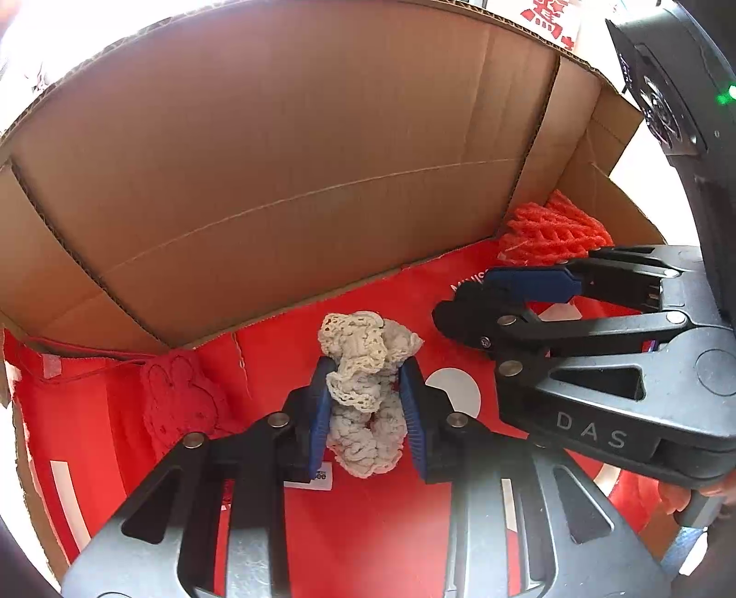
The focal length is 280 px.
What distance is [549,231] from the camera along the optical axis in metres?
0.136

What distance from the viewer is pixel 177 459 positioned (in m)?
0.054

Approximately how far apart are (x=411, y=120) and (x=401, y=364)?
0.092 meters

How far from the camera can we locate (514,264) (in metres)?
0.149

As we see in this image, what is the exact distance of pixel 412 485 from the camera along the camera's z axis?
0.337ft

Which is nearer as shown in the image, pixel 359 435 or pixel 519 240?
pixel 359 435

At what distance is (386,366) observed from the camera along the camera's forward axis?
10.9 centimetres

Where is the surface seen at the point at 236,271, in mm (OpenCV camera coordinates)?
(-50, -9, 102)

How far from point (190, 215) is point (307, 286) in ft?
0.226

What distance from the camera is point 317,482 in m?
0.098

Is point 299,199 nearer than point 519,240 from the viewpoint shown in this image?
Yes

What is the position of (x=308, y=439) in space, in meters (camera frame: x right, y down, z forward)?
(-0.016, 0.041, 0.072)

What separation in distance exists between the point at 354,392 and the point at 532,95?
146 mm

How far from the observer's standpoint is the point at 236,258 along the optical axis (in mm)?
98

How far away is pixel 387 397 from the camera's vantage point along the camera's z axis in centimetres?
10.8

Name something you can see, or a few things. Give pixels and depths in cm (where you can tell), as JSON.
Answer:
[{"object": "red crocheted bunny", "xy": [179, 395], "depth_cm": 9.3}, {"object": "small white label", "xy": [317, 478]}]

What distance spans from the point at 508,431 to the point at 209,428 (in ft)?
0.451

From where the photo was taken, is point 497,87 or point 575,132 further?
point 575,132
